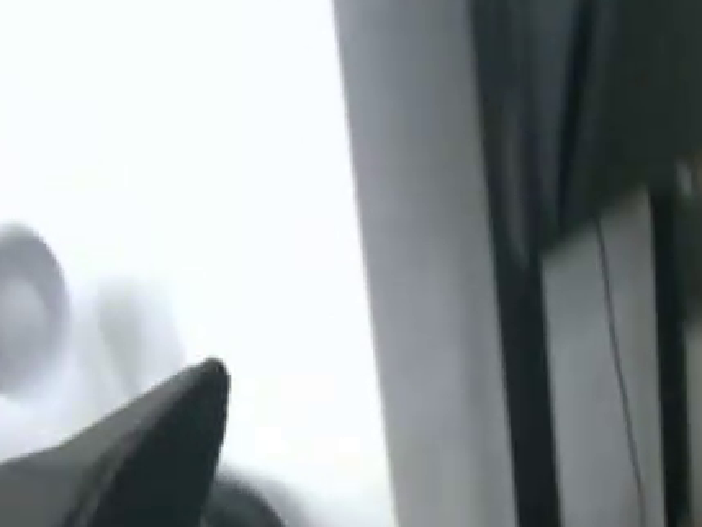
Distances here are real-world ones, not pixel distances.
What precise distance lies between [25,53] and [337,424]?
49.1 cm

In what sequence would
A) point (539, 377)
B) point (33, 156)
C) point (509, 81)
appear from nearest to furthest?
point (509, 81) < point (539, 377) < point (33, 156)

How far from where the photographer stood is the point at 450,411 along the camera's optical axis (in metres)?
0.874

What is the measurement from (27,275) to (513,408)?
1.652 ft

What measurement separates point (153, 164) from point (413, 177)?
281mm

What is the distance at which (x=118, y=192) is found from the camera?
0.949m

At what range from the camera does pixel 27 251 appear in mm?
882

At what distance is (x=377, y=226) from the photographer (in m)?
0.790

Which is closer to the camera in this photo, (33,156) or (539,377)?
(539,377)

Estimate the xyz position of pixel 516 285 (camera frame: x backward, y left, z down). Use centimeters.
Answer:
(-75.4, -15.8, 1.5)

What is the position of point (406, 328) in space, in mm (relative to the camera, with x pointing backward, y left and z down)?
(-825, -59, 50)

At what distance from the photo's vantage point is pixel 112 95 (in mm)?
925

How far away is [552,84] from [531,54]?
0.103 feet

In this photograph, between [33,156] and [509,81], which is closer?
[509,81]

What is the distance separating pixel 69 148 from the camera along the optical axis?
3.241ft

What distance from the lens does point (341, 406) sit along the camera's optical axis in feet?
2.660

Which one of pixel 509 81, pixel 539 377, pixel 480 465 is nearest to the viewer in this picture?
pixel 509 81

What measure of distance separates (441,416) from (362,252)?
183 mm

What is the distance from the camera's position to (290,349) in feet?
2.745

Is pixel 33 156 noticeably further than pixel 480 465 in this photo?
Yes

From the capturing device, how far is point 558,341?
95.5 cm

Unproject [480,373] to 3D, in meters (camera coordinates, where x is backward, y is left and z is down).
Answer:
(-0.905, -0.149, 0.094)

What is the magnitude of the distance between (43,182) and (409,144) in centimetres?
47.0
